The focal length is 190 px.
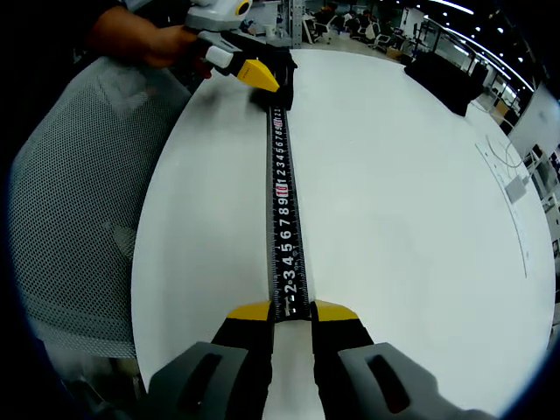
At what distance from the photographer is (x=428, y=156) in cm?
19.3

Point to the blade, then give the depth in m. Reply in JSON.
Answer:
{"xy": [283, 219], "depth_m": 0.139}

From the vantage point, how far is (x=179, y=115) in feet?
0.883

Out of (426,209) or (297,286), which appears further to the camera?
(426,209)

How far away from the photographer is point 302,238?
150 mm

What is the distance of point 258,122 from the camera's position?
0.217 m

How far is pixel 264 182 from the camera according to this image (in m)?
0.174

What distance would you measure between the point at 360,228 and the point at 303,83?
0.910ft

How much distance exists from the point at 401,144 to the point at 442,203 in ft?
0.307

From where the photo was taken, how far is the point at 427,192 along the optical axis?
0.167 m

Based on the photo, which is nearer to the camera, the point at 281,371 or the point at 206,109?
the point at 281,371

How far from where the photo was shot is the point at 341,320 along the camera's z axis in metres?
0.080

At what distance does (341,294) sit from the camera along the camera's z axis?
0.129 m

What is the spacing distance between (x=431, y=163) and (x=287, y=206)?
0.209 meters

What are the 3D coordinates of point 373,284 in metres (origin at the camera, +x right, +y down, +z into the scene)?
(0.069, 0.056, 0.131)

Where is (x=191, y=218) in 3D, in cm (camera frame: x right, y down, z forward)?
(-9.1, 0.3, 16.0)

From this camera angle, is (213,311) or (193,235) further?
(193,235)

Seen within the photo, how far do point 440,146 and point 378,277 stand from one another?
24.5 cm
